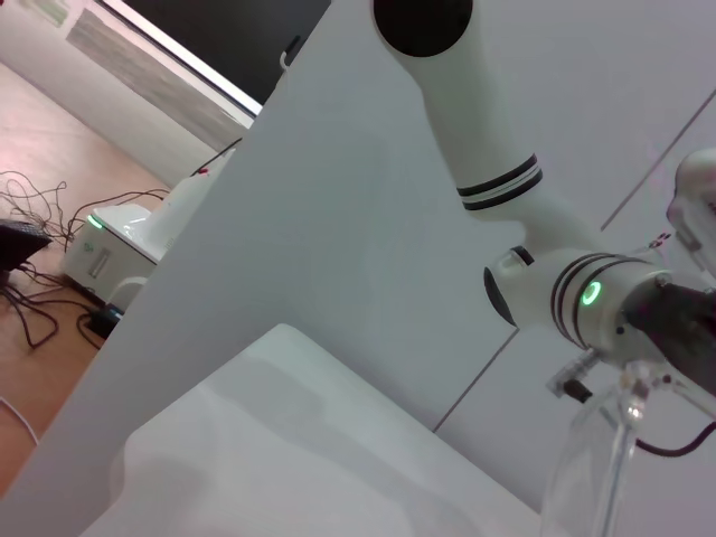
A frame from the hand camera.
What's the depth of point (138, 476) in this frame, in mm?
roughly 395 mm
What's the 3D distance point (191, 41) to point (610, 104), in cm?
roughly 442.3 cm
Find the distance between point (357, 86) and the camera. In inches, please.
roughly 30.0 in
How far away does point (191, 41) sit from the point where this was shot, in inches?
roughly 183.3 in
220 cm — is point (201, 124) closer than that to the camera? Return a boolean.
false
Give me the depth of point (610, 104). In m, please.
roughly 0.713 m
